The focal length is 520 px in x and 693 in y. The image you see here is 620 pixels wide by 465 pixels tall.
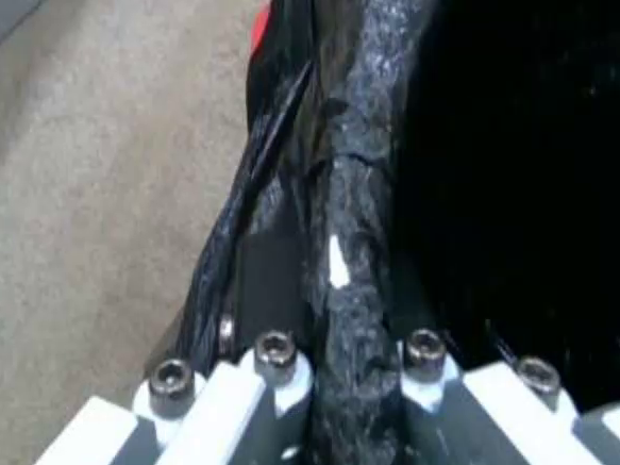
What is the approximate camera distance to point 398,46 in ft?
0.359

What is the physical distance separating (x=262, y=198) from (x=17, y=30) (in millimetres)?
527

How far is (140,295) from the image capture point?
1.406 ft

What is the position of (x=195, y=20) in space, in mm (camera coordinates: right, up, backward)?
(-127, 175, -562)

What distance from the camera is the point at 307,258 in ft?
0.348

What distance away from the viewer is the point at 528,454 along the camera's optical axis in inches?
2.90

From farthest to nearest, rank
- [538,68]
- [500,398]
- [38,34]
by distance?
[38,34] > [538,68] > [500,398]

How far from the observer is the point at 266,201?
0.434 feet

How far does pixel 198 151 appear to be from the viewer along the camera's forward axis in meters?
0.491

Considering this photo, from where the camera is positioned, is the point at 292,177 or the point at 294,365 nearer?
the point at 294,365

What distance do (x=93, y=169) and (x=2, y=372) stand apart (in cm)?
15.7

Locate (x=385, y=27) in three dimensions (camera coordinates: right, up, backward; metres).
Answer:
(0.016, 0.032, -0.110)

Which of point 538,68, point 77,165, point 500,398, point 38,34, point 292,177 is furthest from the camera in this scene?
point 38,34

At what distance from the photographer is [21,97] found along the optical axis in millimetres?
502

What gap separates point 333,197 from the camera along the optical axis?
4.02 inches

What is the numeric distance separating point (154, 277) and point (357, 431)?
1.224 feet

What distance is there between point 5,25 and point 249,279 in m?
0.543

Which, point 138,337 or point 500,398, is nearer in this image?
point 500,398

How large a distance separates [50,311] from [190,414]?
1.281ft

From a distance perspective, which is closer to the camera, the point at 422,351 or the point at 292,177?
the point at 422,351

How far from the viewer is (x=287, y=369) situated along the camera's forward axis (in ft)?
0.305

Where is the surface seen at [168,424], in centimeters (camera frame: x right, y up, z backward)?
(-2.5, -2.5, -8.9)

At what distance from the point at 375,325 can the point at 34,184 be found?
458mm
